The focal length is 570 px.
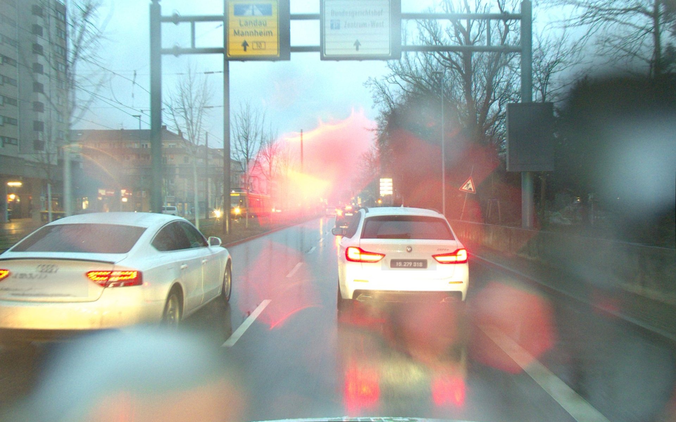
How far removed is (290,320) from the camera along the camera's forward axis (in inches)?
279

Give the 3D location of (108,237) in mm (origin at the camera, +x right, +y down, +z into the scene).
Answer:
(-2023, 247, 4897)

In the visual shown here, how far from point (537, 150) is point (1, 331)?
1476 cm

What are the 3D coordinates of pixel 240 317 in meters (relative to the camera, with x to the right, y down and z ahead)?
(-1.39, 1.40, 7.63)

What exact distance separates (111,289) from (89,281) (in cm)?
18

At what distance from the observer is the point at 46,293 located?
4612 millimetres

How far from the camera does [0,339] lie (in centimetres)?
450

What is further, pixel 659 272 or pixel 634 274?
pixel 634 274

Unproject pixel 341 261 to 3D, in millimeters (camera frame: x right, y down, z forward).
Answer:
(-30, 655, 7300)

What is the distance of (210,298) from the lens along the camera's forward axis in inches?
295

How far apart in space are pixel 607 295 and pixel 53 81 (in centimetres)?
1167

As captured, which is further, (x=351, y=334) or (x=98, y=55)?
(x=98, y=55)

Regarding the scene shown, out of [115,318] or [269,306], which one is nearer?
[115,318]

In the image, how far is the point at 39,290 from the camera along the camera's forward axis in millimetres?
4322

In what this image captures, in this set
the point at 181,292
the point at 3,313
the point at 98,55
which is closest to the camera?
the point at 3,313

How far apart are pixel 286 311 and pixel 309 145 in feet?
34.1

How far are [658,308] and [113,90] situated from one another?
11197 mm

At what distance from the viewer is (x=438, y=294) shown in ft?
23.1

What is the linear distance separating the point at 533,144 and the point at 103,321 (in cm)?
1418

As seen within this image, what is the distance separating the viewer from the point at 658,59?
10.8m

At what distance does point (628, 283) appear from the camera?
964 cm

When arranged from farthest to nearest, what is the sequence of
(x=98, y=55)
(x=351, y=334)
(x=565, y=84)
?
(x=565, y=84) > (x=98, y=55) > (x=351, y=334)

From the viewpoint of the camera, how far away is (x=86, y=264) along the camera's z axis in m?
4.78
